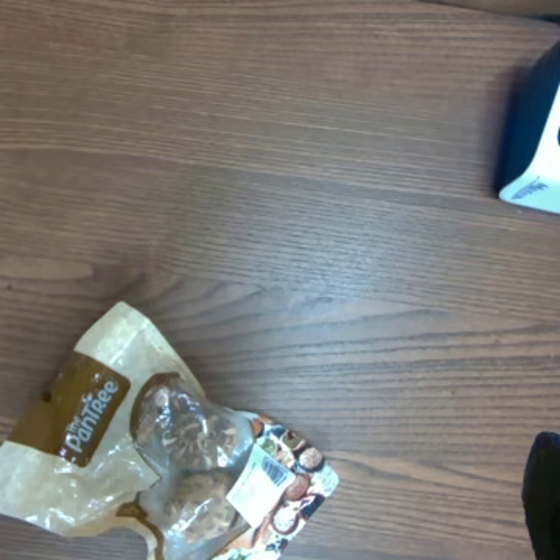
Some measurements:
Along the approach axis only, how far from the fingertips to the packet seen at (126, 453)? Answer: 19.4 cm or so.
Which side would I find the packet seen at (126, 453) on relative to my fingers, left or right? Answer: Left.
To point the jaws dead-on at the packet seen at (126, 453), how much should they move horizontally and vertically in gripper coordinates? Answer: Move the gripper 8.8 cm left and 19.1 cm down.
